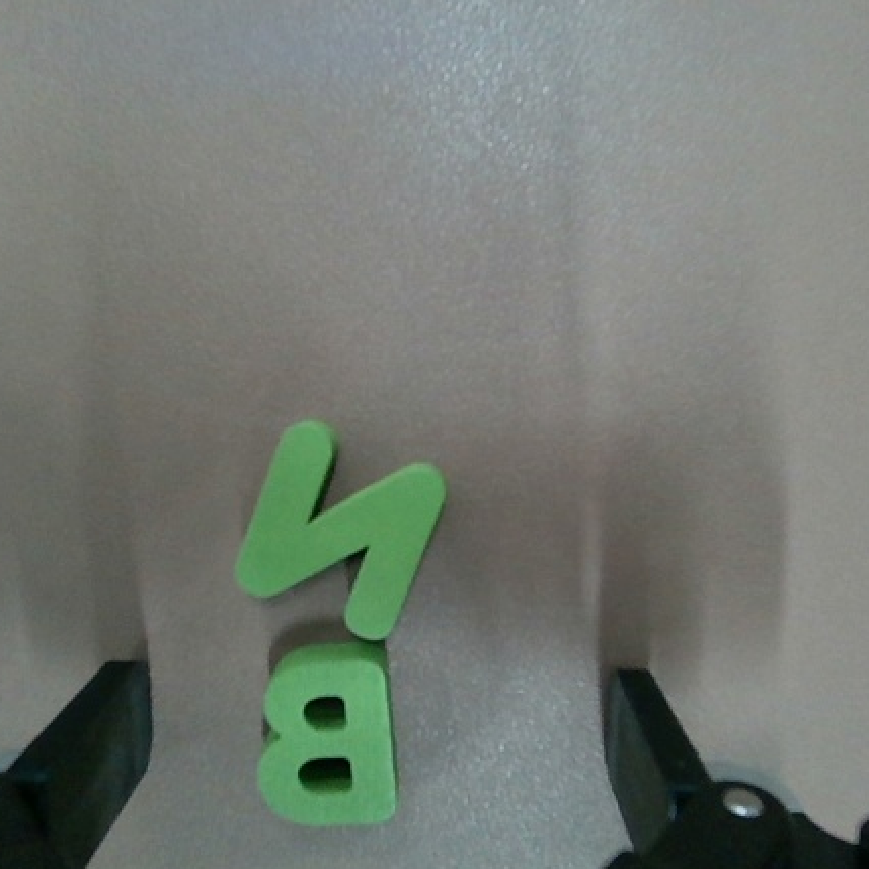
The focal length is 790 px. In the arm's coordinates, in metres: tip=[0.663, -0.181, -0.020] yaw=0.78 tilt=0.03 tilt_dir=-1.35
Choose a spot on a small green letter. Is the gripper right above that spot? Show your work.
Small green letter: pixel (327, 770)
Where the gripper would land: (380, 706)
Error right in the image ≈ -0.008 m
Error up in the image ≈ -0.001 m
Image right, in the arm's axes = (cos(yaw), sin(yaw)) = (cos(0.78), sin(0.78)) = (0.711, 0.703)
Image up, in the arm's axes = (-sin(yaw), cos(yaw)) = (-0.703, 0.711)
Move = error right × image right + error up × image up = -0.008 × (0.711, 0.703) + (-0.001) × (-0.703, 0.711) = (-0.005, -0.006) m
New position = tip + move = (0.663, -0.181) + (-0.005, -0.006) = (0.658, -0.187) m
Distance to move = √((-0.005)² + (-0.006)²) = 0.008 m
Lined up (within 0.02 m)? 0.008 < 0.02, so yes
